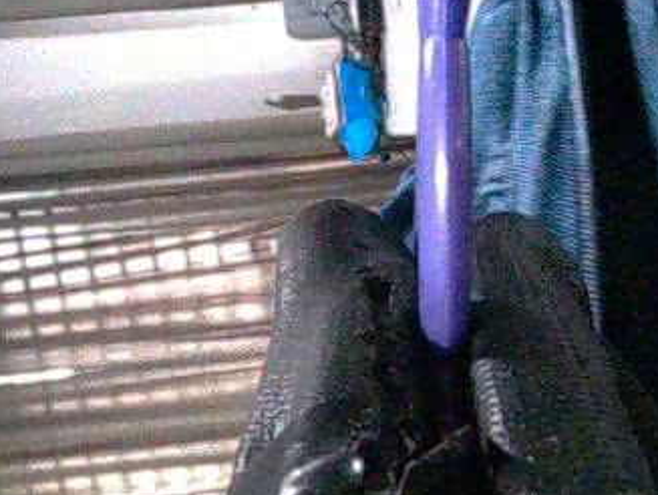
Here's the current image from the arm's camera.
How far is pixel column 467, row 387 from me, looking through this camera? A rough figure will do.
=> 7 centimetres
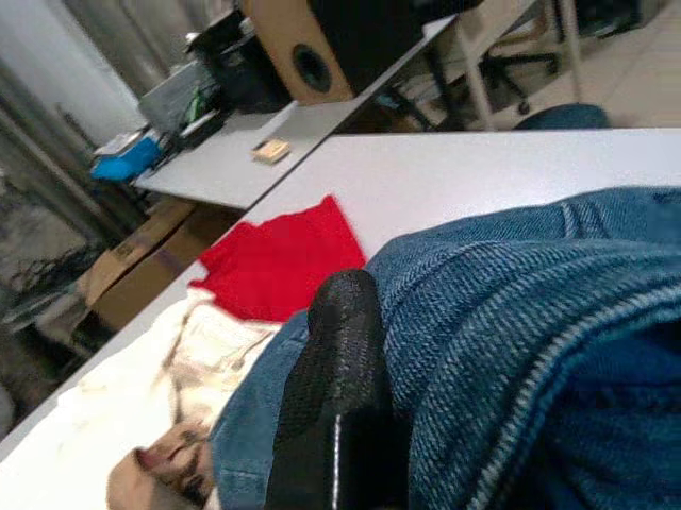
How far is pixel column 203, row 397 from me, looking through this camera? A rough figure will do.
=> 36 centimetres
